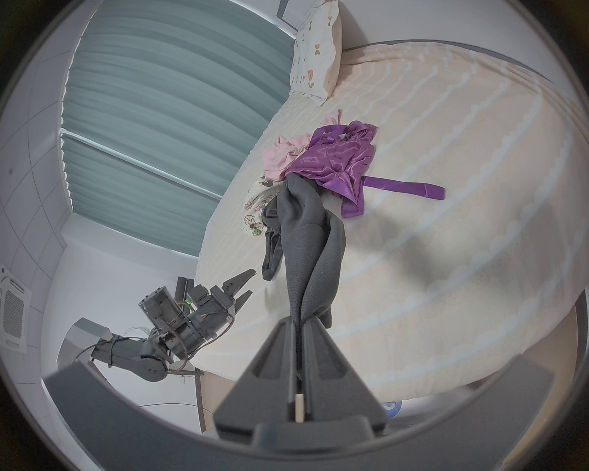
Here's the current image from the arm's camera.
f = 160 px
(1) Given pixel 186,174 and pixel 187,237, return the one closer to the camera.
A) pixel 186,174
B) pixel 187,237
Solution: A)
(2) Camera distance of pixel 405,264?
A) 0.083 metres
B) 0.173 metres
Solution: B)
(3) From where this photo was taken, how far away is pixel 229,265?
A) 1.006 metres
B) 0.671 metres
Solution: B)
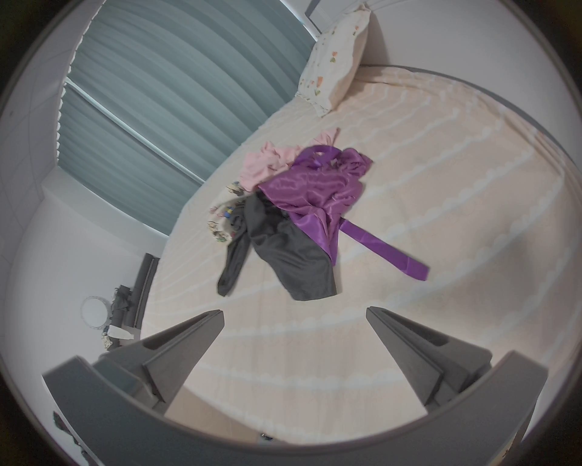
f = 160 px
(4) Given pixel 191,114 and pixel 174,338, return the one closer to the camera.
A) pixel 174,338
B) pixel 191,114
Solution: A)
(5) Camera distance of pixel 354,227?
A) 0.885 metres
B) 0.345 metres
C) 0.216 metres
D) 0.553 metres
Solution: C)
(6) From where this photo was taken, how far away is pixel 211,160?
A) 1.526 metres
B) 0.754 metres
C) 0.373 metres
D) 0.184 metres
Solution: A)
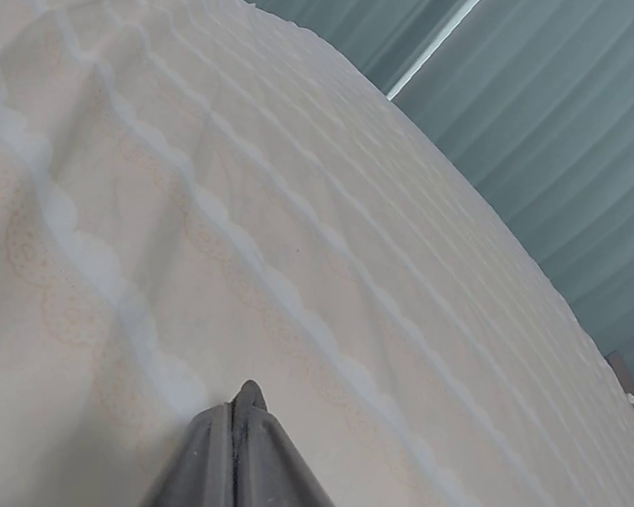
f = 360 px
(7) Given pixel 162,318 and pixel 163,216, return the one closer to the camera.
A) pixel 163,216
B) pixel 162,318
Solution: B)
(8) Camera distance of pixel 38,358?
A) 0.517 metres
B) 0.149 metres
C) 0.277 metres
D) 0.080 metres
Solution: D)
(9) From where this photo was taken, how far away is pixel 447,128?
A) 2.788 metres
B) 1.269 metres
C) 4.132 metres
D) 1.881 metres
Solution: B)
